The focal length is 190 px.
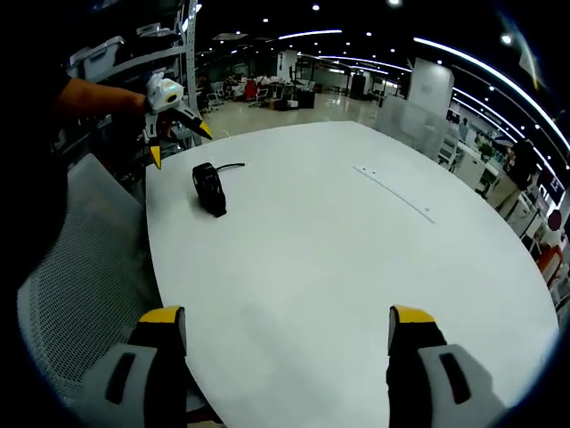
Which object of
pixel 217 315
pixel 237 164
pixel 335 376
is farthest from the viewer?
pixel 237 164

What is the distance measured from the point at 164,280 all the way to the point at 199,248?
0.09 metres

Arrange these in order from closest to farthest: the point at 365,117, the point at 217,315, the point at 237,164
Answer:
the point at 217,315
the point at 237,164
the point at 365,117

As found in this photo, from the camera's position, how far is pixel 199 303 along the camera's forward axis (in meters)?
0.23

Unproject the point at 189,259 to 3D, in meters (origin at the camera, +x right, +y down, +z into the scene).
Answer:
(-0.167, 0.067, 0.280)

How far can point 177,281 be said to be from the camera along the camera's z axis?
249mm

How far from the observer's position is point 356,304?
0.25m

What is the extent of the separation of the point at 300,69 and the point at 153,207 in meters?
6.63

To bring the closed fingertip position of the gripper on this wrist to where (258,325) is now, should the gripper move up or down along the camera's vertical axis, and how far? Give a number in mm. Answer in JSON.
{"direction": "down", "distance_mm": 78}

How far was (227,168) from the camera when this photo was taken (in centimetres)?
49.9

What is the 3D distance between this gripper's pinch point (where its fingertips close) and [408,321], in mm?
79

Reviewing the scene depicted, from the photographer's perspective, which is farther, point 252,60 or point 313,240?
point 252,60

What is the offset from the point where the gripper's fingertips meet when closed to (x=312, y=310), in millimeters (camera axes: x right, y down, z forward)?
(29, 65, 114)

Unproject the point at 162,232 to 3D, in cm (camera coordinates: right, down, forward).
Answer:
(-25.3, 2.5, 31.7)

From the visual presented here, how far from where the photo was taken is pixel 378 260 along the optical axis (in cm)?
30.6

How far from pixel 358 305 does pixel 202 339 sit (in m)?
0.23

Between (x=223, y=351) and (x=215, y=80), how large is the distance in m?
6.79

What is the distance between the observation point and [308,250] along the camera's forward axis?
31.6 centimetres

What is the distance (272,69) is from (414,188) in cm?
660.6

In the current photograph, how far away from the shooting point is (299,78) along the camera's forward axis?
4.88 metres

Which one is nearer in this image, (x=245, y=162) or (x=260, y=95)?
(x=245, y=162)

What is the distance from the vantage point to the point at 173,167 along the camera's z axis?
1.669 feet

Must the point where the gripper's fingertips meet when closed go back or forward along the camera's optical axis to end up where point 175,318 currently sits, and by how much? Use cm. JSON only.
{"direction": "back", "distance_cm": 4.7}

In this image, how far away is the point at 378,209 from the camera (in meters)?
0.41

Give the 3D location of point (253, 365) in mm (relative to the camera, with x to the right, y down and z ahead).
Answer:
(-44, 179, 178)

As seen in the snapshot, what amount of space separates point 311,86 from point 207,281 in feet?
19.78

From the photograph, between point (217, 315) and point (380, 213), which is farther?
point (380, 213)
